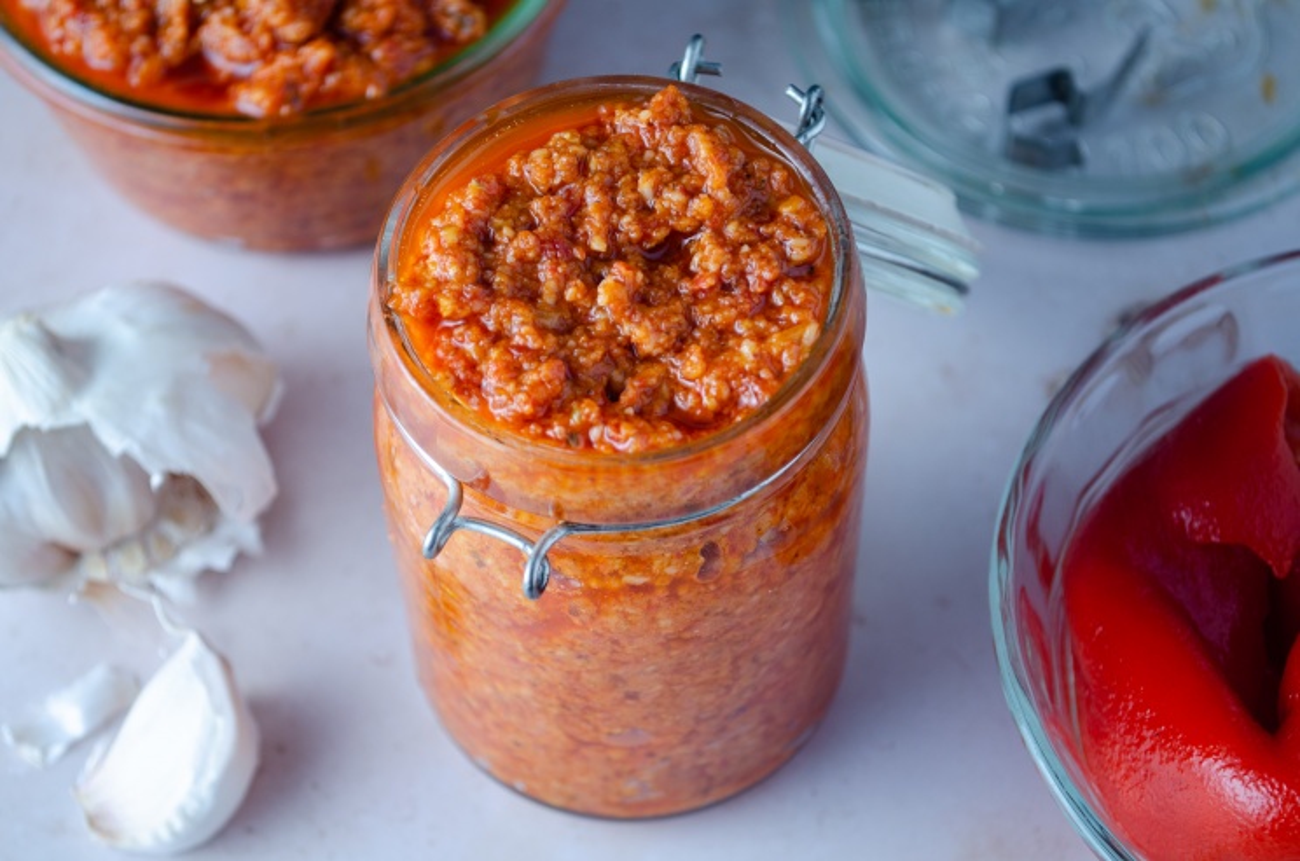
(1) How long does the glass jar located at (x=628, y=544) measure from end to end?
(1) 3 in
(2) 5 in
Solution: (2) 5 in
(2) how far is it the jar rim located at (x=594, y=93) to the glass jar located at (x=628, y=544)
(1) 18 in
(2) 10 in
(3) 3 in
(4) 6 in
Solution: (3) 3 in
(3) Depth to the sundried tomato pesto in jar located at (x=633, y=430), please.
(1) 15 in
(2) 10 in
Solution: (1) 15 in
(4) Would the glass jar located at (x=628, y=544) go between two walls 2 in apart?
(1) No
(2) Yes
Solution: (1) No
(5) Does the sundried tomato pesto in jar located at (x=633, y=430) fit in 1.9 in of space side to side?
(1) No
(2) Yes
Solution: (1) No
